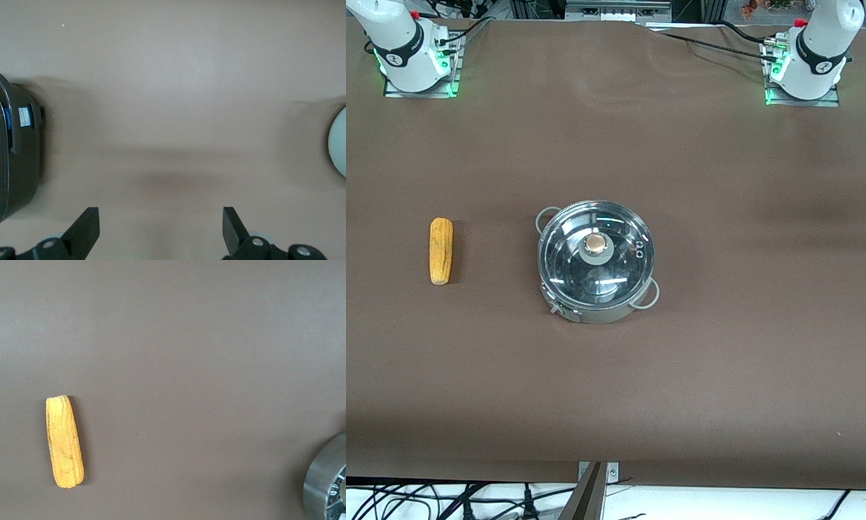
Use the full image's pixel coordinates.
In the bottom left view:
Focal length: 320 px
[request] How far should the jaws open to grab the corn at [65, 441]?
[reply] about 52 mm
[request] Can u tell how long the corn at [65, 441] is
[reply] about 155 mm
[request] How far away does the corn at [65, 441] sit from the point where this was shot?
[reply] about 523 mm
